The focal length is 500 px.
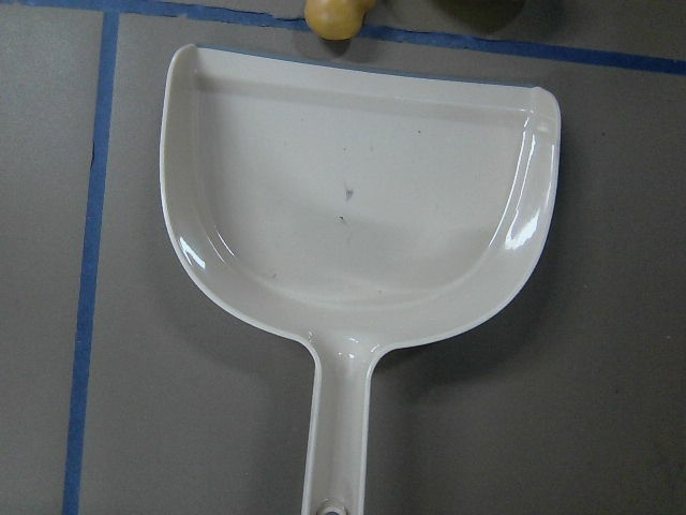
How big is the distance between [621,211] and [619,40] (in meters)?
0.113

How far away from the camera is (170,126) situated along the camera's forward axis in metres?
0.303

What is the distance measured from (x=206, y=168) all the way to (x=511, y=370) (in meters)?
0.233

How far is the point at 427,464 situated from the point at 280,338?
124mm

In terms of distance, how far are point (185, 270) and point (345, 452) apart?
0.481 feet

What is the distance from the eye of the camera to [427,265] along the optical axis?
1.041 feet

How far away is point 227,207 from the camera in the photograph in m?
0.313

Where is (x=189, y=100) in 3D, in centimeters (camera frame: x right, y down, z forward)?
(-9.5, -9.9, 30.7)

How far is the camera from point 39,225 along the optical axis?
1.021ft

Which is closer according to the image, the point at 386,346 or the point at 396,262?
the point at 386,346

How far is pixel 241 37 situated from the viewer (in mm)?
317

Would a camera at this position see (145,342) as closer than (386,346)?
No

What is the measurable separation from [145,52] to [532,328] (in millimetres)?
304

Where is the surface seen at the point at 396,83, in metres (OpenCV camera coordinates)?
(0.033, -0.113, 0.317)

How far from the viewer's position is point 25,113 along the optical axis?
311 mm

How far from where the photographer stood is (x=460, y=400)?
0.321m

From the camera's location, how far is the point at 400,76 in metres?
0.318

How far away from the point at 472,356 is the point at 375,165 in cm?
13.7

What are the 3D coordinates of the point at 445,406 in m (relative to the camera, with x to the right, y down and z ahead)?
(0.065, 0.094, 0.321)

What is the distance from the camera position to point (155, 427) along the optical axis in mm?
313

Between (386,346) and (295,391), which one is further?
(295,391)
